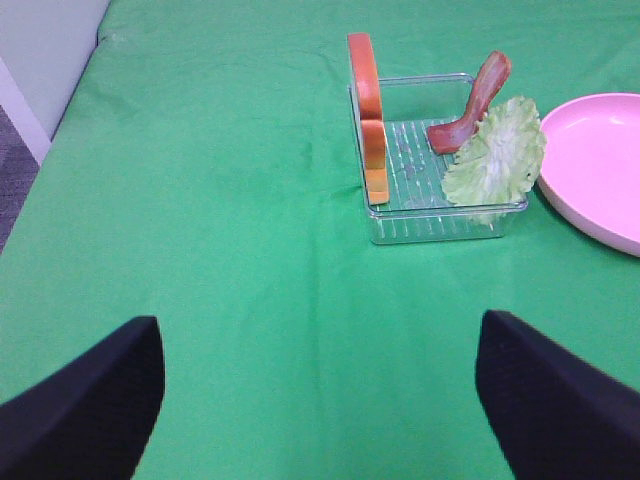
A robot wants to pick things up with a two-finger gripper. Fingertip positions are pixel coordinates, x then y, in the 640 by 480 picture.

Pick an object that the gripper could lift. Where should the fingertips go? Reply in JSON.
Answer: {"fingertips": [[329, 108], [406, 102]]}

